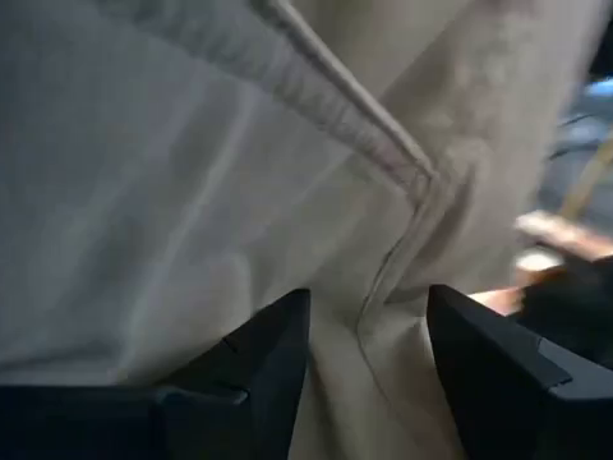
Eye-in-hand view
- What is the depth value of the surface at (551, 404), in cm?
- 5.3 cm
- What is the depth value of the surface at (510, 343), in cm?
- 6.9 cm
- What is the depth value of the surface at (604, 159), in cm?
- 96.0 cm
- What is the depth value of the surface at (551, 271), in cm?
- 60.1 cm
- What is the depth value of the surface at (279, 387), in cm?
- 7.3 cm
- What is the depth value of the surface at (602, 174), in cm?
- 97.8 cm
